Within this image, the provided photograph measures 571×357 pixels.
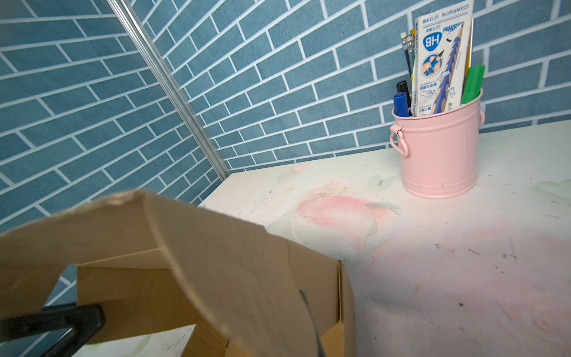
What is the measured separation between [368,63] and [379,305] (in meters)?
0.382

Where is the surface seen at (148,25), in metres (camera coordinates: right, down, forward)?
(-0.398, -0.424, 0.565)

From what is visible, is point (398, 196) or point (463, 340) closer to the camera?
point (463, 340)

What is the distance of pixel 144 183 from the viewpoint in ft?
1.897

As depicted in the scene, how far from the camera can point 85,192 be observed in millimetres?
477

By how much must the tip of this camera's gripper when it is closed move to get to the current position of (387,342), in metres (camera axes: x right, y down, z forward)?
(0.090, 0.083, 0.090)

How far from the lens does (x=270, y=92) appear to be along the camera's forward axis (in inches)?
20.14

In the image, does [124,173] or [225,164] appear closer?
[124,173]

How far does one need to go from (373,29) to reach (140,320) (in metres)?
0.486

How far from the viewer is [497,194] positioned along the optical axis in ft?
0.845

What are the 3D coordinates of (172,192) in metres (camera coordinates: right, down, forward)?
(-0.375, 0.017, 0.637)

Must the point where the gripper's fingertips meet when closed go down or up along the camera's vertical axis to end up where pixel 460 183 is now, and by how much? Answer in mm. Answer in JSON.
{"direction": "up", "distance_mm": 56}

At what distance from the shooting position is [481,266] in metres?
0.203

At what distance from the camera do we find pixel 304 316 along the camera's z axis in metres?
0.074

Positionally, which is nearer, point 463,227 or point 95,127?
point 463,227

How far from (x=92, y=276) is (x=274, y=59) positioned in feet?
1.543

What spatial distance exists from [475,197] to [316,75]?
350mm

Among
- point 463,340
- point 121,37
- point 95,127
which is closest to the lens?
point 463,340

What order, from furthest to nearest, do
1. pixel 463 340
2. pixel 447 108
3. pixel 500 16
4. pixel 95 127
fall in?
pixel 95 127 > pixel 500 16 > pixel 447 108 > pixel 463 340

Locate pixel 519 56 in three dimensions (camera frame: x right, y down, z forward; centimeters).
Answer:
(33.7, -18.1, 29.6)

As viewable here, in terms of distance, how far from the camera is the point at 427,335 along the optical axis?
0.582 ft

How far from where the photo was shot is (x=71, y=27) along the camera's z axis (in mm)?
477

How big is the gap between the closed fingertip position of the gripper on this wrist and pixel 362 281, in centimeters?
17.7

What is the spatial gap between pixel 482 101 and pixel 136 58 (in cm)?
83.3

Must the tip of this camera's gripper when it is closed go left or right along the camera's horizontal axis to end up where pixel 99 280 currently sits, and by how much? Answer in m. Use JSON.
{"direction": "left", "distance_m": 0.135}

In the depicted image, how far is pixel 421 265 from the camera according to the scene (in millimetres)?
226

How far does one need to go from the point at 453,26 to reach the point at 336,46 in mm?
213
